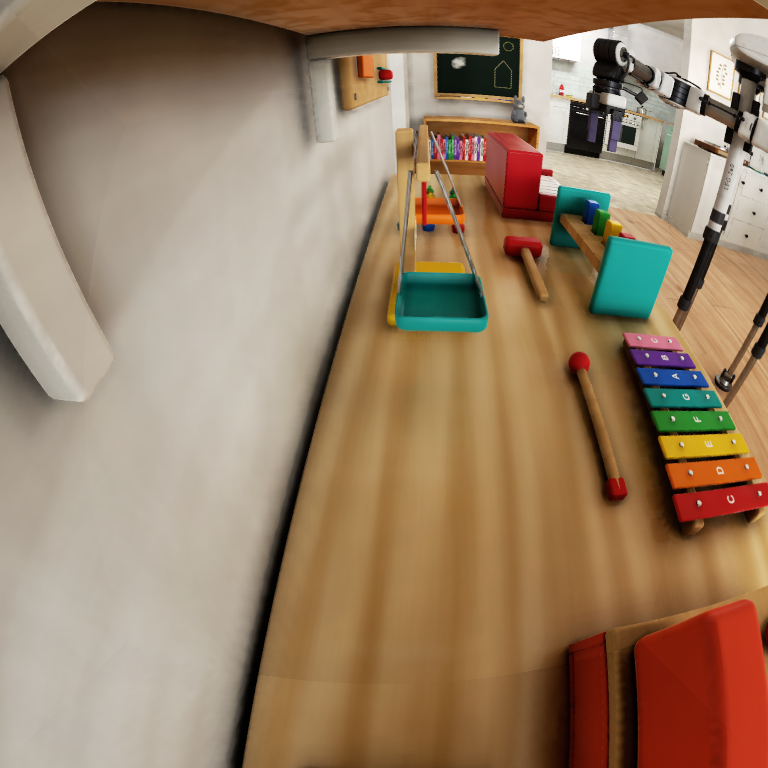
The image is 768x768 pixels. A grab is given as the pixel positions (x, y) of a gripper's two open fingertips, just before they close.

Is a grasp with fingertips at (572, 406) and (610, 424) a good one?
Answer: Yes

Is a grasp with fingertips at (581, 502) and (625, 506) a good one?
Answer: No

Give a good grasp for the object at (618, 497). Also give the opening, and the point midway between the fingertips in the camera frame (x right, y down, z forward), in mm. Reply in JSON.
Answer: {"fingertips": [[580, 423], [608, 422]], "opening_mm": 34, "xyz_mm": [222, 41, 359]}

